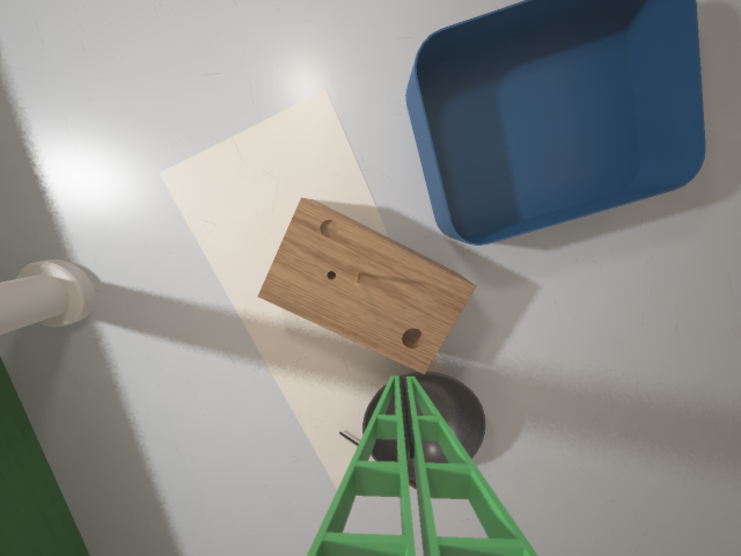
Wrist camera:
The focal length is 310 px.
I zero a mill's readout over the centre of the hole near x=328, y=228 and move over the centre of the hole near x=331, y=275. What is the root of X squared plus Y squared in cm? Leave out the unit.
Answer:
5.1
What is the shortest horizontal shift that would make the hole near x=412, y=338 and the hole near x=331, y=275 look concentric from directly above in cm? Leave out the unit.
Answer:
11.9
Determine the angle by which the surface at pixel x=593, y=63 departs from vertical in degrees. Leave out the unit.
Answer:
90
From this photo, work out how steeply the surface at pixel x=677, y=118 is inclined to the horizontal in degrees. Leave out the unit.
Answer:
90
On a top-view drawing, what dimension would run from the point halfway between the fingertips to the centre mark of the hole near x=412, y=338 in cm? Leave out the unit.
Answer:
7.7
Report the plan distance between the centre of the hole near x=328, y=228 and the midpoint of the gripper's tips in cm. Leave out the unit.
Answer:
8.3
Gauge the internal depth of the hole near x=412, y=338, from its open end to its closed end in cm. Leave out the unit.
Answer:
1.8
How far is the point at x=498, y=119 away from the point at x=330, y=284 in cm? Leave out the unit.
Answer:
28.6
